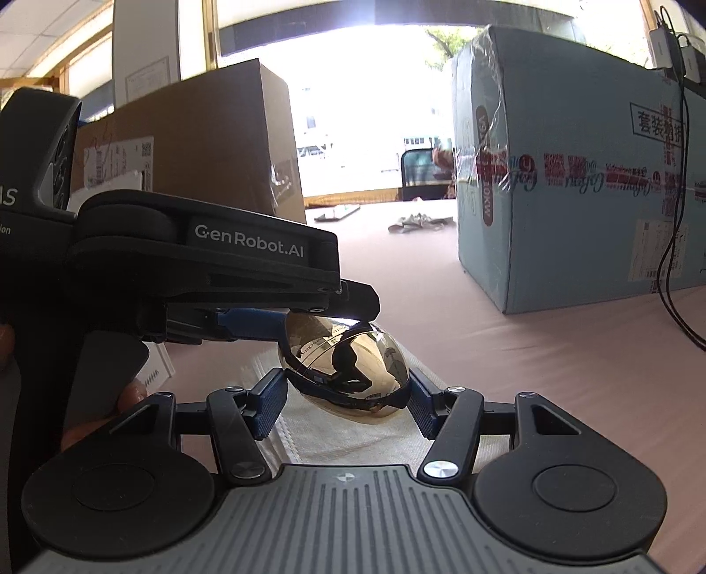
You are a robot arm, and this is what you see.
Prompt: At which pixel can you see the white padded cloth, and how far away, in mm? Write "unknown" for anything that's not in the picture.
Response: [353, 442], 193 millimetres

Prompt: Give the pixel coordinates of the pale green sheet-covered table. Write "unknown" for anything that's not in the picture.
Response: unknown

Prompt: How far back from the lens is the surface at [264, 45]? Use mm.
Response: Close to 2771 millimetres.

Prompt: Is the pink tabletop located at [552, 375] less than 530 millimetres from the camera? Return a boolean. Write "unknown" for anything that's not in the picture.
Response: True

